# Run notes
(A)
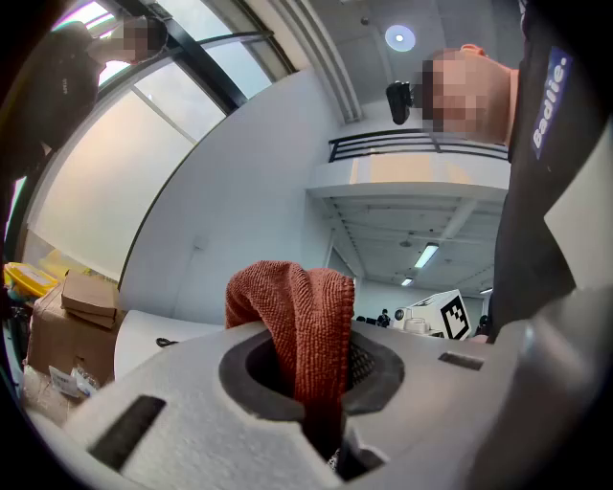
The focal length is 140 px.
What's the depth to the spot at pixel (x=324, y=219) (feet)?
7.6 feet.
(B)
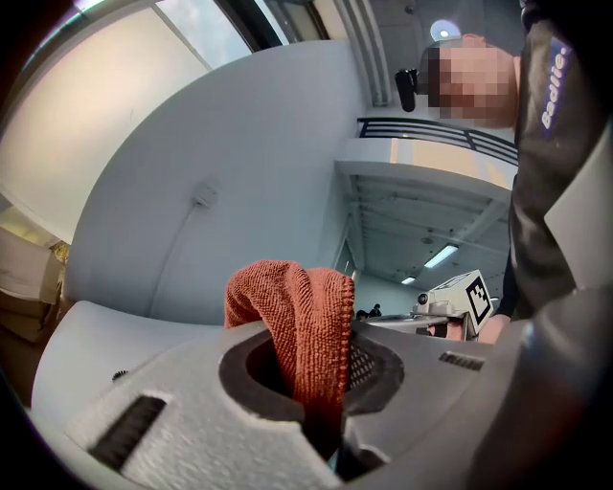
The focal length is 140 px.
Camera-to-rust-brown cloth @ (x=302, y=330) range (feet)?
0.2 feet.
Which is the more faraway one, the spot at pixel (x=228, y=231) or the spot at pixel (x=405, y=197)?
The spot at pixel (x=405, y=197).
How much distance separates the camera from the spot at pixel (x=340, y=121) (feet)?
4.4 feet.
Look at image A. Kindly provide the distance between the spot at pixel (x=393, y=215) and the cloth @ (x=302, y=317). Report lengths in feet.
7.9 feet.
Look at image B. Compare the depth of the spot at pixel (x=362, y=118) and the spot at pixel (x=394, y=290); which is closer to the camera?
The spot at pixel (x=362, y=118).
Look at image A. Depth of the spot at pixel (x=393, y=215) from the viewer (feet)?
6.6 feet.
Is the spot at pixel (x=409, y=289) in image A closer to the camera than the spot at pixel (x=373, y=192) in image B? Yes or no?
No.
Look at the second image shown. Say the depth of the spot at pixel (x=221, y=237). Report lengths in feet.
2.0 feet.
